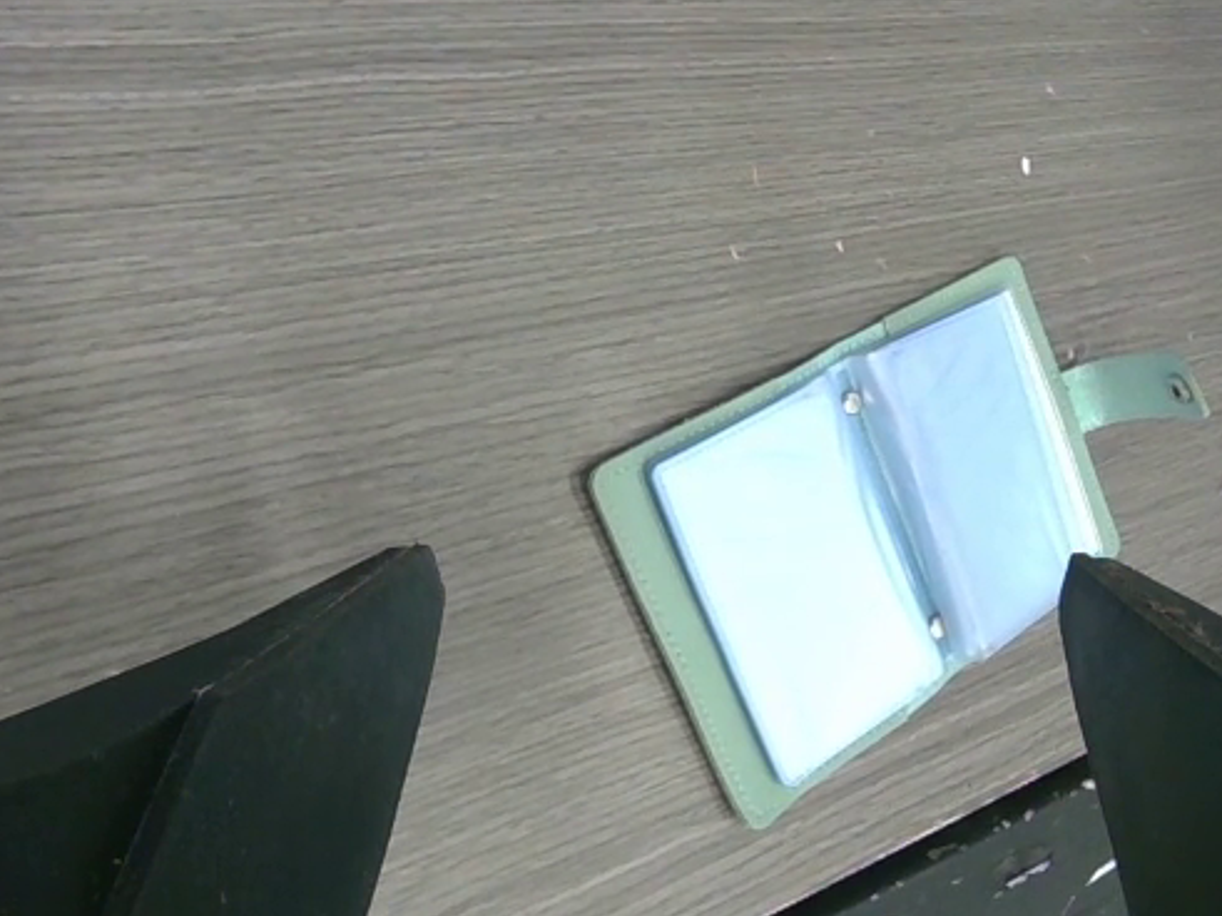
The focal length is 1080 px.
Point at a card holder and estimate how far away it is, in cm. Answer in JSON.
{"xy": [849, 518], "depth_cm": 28.8}
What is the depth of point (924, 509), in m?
0.30
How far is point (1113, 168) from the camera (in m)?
0.36
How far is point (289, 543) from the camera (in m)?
0.23
